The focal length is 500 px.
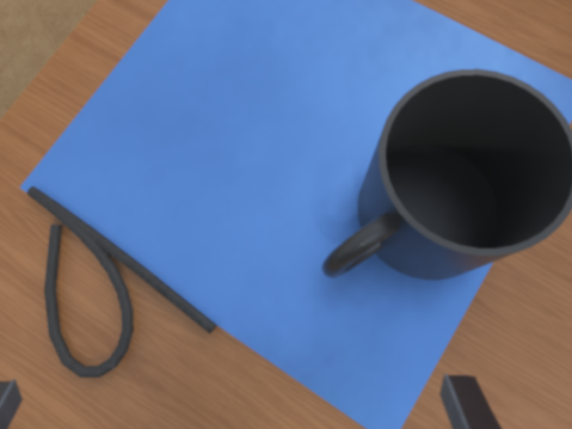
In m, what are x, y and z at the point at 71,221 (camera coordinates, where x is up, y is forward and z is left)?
(-0.004, 0.307, 0.132)

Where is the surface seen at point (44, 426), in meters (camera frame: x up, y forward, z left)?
(-0.120, 0.287, 0.137)

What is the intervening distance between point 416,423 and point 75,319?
20.4 centimetres

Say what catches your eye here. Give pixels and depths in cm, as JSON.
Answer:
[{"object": "mug", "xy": [462, 177], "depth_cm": 30.7}]

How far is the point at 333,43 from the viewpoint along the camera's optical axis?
1.102 ft

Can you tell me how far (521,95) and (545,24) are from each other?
14.4 centimetres

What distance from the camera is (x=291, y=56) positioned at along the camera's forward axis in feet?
1.10

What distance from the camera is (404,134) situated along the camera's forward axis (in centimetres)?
28.1

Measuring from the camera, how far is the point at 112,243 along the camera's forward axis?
30.5cm

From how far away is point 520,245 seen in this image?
20.8cm

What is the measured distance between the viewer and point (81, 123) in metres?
0.33

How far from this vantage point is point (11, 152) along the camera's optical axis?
1.074ft

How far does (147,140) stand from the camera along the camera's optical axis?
0.32 meters
